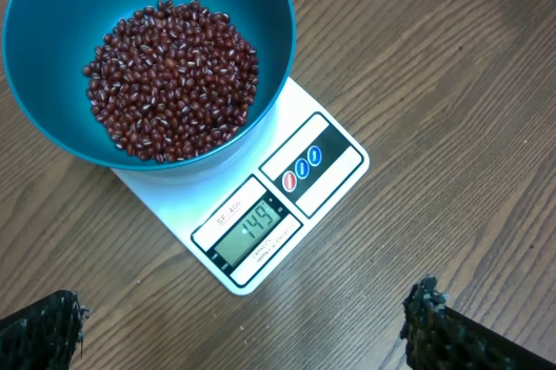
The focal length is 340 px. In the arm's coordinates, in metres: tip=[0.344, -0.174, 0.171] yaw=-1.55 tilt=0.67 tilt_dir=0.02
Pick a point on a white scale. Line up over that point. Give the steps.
White scale: at (243, 201)
Spot straight below the gripper: (244, 281)
Gap right in the image: about -0.002 m
Gap up in the image: about 0.059 m
Image right, in the arm's axes = (cos(yaw), sin(yaw)) = (cos(-1.55), sin(-1.55)) = (0.021, -1.000)
Image up, in the arm's axes = (-sin(yaw), cos(yaw)) = (1.000, 0.021)
Move = gap right * image right + gap up * image up = -0.002 * (0.021, -1.000) + 0.059 * (1.000, 0.021) = (0.059, 0.003) m
Goal = tip + move = (0.344, -0.174) + (0.059, 0.003) = (0.403, -0.171) m
Distance to move = sqrt(0.059^2 + 0.003^2) = 0.059 m
Lined up before the move (within 0.02 m)? 0.059 >= 0.02, so no
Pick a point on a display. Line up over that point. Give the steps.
Display: at (260, 220)
Spot straight below the gripper: (244, 281)
Gap right in the image: about 0.012 m
Gap up in the image: about 0.046 m
Image right, in the arm's axes = (cos(yaw), sin(yaw)) = (cos(-1.55), sin(-1.55)) = (0.021, -1.000)
Image up, in the arm's axes = (-sin(yaw), cos(yaw)) = (1.000, 0.021)
Move = gap right * image right + gap up * image up = 0.012 * (0.021, -1.000) + 0.046 * (1.000, 0.021) = (0.046, -0.011) m
Goal = tip + move = (0.344, -0.174) + (0.046, -0.011) = (0.390, -0.185) m
Distance to move = sqrt(0.046^2 + (-0.011)^2) = 0.047 m
Lined up before the move (within 0.02 m)? 0.047 >= 0.02, so no
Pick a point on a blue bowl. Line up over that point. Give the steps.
Blue bowl: at (54, 29)
Spot straight below the gripper: (244, 281)
Gap right in the image: about -0.129 m
Gap up in the image: about 0.163 m
Image right, in the arm's axes = (cos(yaw), sin(yaw)) = (cos(-1.55), sin(-1.55)) = (0.021, -1.000)
Image up, in the arm's axes = (-sin(yaw), cos(yaw)) = (1.000, 0.021)
Move = gap right * image right + gap up * image up = -0.129 * (0.021, -1.000) + 0.163 * (1.000, 0.021) = (0.160, 0.132) m
Goal = tip + move = (0.344, -0.174) + (0.160, 0.132) = (0.504, -0.042) m
Distance to move = sqrt(0.160^2 + 0.132^2) = 0.207 m
Lined up before the move (within 0.02 m)? 0.207 >= 0.02, so no
